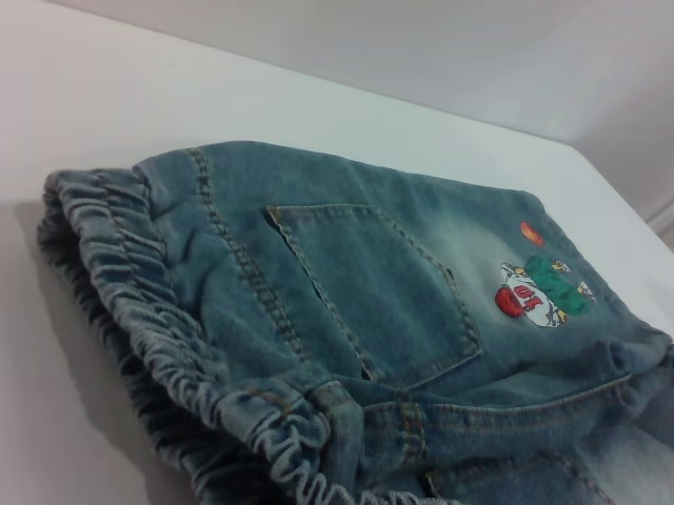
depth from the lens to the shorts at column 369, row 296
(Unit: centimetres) The camera is 34.5 centimetres from the shorts at column 369, row 296.
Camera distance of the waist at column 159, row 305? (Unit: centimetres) Roughly 24.6 centimetres from the viewpoint.
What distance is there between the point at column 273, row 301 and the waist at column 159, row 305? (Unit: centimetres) They're about 5.8 centimetres apart.
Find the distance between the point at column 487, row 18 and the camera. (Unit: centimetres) 56.4 centimetres or so.
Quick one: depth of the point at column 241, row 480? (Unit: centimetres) Roughly 21.1 centimetres.
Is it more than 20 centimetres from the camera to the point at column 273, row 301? Yes
